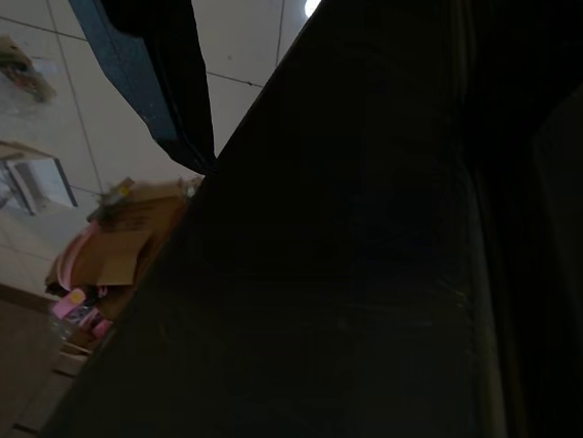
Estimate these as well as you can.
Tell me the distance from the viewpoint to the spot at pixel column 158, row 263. ~0.079 meters
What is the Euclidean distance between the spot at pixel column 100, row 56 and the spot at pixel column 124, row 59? ~0.005 meters
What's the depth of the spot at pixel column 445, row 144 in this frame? ~0.087 meters
